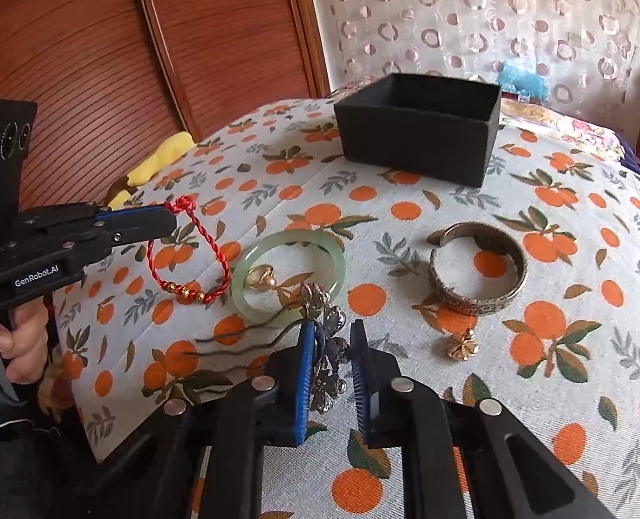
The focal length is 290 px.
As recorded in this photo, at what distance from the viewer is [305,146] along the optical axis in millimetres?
295

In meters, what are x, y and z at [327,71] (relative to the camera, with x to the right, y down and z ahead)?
(0.046, -1.567, 2.023)

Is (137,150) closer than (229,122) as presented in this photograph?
Yes

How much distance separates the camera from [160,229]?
0.514ft

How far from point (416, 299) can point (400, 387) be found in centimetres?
8.1

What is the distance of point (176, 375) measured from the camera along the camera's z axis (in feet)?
0.47

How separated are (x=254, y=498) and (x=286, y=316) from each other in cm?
11.6

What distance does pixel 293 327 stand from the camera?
15.1 cm

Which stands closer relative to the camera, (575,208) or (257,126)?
(575,208)

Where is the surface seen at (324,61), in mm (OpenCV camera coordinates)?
(17, -1622, 1950)

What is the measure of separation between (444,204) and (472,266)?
0.06 meters

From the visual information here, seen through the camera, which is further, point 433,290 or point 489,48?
point 489,48

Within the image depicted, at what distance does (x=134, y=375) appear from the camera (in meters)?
0.15

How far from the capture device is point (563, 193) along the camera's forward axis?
17.1cm

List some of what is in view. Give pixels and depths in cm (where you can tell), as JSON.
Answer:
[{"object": "wooden headboard", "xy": [100, 60]}, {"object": "gold ring", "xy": [259, 277]}, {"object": "ornate silver hairpin", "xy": [327, 363], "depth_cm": 11.4}, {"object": "gold flower charm", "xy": [462, 344], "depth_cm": 11.8}, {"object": "silver cuff", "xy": [478, 272], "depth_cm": 14.7}, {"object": "green jade bangle", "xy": [286, 279]}]

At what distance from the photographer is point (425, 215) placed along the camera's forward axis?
186 mm

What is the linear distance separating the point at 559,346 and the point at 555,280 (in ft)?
0.14

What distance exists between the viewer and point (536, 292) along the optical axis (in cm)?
12.8
